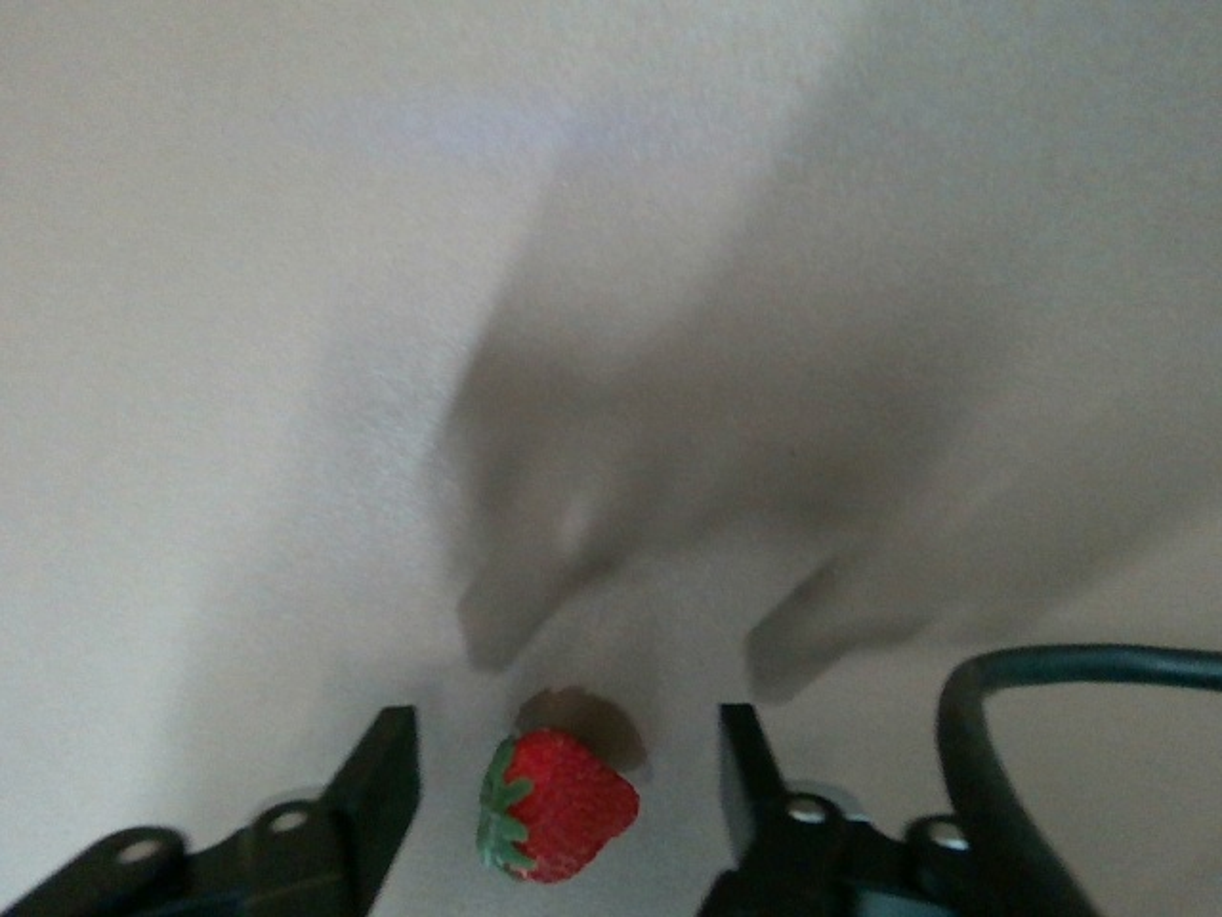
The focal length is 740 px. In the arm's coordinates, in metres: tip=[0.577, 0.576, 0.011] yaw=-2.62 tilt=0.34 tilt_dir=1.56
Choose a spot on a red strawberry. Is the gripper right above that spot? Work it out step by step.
Red strawberry: pixel (554, 803)
Where the gripper would land: (567, 730)
Offset right in the image: about 0.000 m
Offset up in the image: about -0.009 m
Image right, in the arm's axes = (cos(yaw), sin(yaw)) = (cos(-2.62), sin(-2.62)) = (-0.867, -0.498)
Image up, in the arm's axes = (-sin(yaw), cos(yaw)) = (0.498, -0.867)
Move = offset right * image right + offset up * image up = 0.000 * (-0.867, -0.498) + (-0.009) * (0.498, -0.867) = (-0.004, 0.008) m
New position = tip + move = (0.577, 0.576) + (-0.004, 0.008) = (0.573, 0.584) m
Distance to move = sqrt((-0.004)^2 + 0.008^2) = 0.009 m
Lined up (within 0.02 m)? 0.009 < 0.02, so yes
